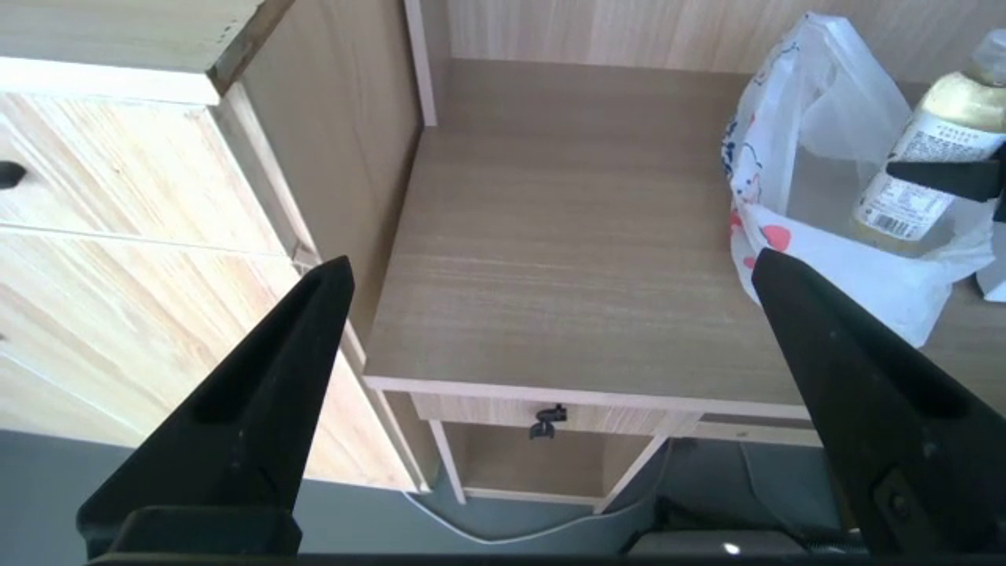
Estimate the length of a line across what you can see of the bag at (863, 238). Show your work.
True size ≈ 27.0 cm
Opposite edges: (745, 92), (933, 324)
Size in pixels = √((933 − 745)² + (324 − 92)²) = 299 px
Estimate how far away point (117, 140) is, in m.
0.295
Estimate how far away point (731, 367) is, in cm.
44.9
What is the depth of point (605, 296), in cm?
48.7
